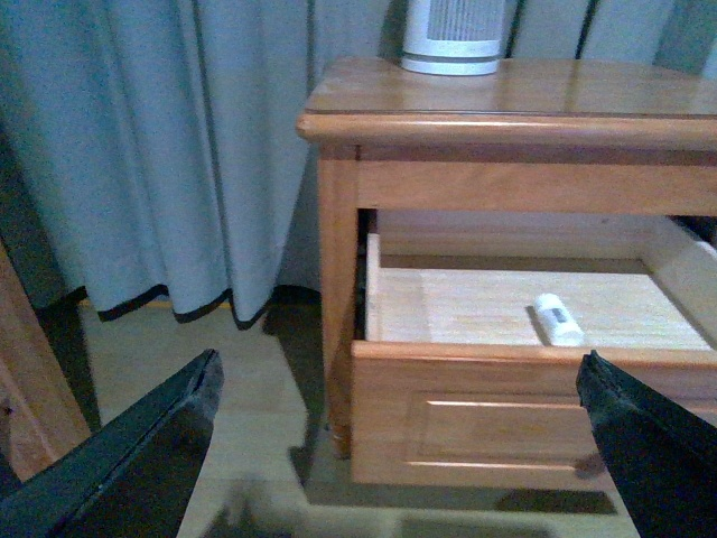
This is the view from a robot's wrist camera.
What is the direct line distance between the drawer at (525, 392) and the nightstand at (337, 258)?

19.9 centimetres

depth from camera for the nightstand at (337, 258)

41.7 centimetres

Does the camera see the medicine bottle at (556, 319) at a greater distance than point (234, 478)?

No

